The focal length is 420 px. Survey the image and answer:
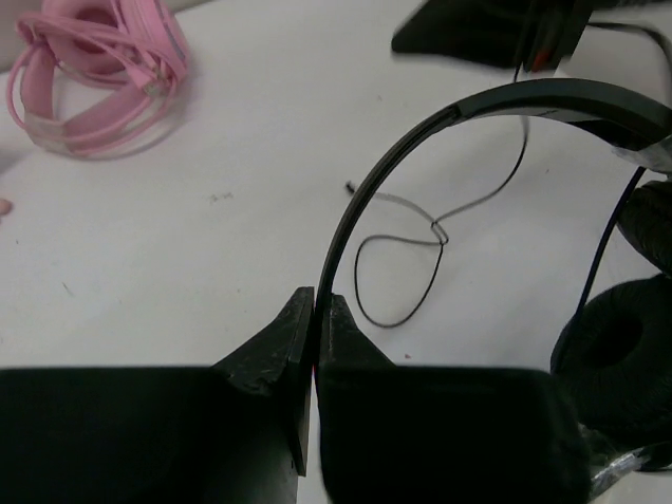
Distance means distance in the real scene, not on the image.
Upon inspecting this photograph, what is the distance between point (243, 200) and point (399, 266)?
0.616ft

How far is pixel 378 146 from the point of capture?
52.5cm

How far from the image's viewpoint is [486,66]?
0.850 feet

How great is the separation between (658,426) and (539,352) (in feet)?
1.005

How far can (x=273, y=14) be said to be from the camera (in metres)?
0.627

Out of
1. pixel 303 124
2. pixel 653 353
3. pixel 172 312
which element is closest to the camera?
pixel 653 353

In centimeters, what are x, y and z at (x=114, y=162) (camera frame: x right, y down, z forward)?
(-25.0, -10.2, 46.8)

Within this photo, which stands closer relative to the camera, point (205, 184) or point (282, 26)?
point (205, 184)

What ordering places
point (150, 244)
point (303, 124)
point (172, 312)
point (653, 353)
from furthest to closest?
point (303, 124), point (150, 244), point (172, 312), point (653, 353)

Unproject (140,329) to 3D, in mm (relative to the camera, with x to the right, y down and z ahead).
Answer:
(-182, 72, 385)

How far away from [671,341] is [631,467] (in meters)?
0.045

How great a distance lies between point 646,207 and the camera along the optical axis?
0.140 meters

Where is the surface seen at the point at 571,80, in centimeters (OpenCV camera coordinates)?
(6.7, -4.8, 11.6)

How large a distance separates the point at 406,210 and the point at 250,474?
17.42 inches

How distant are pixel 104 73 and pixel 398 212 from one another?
15.98 inches

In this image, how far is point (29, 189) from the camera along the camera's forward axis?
439 millimetres

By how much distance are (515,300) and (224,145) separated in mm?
376

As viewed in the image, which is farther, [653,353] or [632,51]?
[632,51]

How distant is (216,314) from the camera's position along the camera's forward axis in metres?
0.399

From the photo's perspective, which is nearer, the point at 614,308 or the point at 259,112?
the point at 614,308

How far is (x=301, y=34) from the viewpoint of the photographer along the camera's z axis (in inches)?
24.08

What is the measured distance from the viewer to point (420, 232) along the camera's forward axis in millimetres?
471

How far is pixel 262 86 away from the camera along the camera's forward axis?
0.552 m
